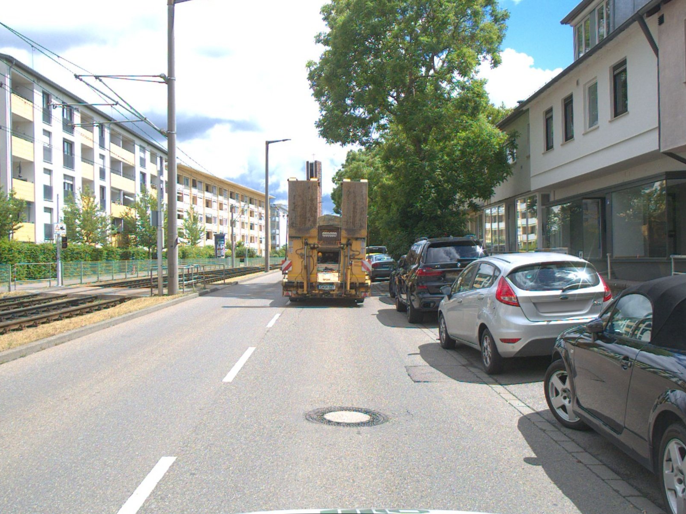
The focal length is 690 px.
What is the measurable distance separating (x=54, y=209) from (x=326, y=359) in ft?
156

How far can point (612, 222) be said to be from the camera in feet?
69.2

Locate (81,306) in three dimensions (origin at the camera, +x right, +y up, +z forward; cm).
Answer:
(-841, -150, 2221)

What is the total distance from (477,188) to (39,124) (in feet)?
116

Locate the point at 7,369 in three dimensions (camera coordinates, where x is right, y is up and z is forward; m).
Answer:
(-4.32, -1.38, 8.89)

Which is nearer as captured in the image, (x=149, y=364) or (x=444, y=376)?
(x=444, y=376)

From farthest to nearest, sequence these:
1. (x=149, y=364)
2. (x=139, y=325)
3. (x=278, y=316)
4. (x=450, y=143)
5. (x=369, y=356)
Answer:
(x=450, y=143) → (x=278, y=316) → (x=139, y=325) → (x=369, y=356) → (x=149, y=364)

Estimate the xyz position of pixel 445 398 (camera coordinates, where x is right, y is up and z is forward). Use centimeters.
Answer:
(110, -145, 747)

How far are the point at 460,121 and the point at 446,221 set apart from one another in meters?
4.54

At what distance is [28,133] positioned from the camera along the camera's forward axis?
49.2m

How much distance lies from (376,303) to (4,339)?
1063 centimetres

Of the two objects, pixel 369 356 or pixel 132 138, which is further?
pixel 132 138

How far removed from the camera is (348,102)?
89.0 feet

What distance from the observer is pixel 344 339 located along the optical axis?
485 inches

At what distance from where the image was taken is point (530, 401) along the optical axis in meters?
7.33

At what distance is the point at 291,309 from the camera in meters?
18.6

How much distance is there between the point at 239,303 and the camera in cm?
2085

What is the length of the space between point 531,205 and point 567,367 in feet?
87.1

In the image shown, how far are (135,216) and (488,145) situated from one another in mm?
52296

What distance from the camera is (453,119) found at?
30988 mm

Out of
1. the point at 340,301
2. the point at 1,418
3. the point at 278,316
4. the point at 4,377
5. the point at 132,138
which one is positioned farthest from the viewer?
the point at 132,138

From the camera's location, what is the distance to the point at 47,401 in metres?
7.23

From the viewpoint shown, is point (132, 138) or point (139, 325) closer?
point (139, 325)
